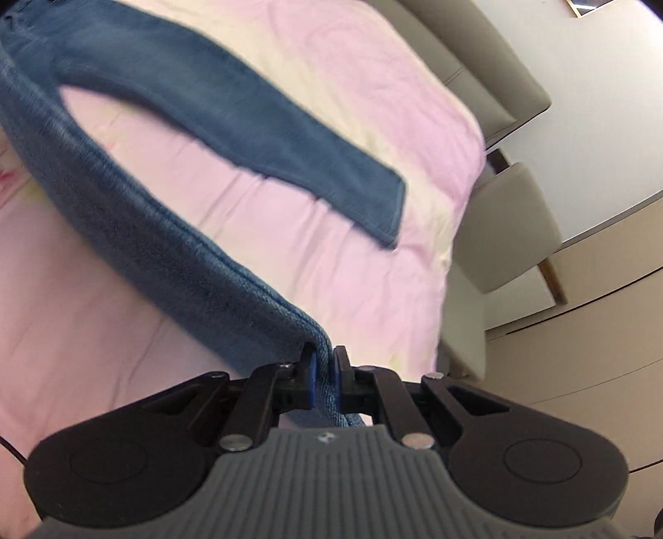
From the viewpoint of this photo, pixel (546, 256) is 100 centimetres away.
The picture puts pixel (397, 270) at a depth of 51 centimetres.
The real-world distance between pixel (548, 345) and pixel (533, 162) is approximately 87 centimetres.
Pixel (167, 55) is at a depth of 34 centimetres.
Pixel (548, 345) sits 121 centimetres from the camera.
Seen from the camera, pixel (361, 150) lies further off than pixel (299, 142) by about 9 centimetres.
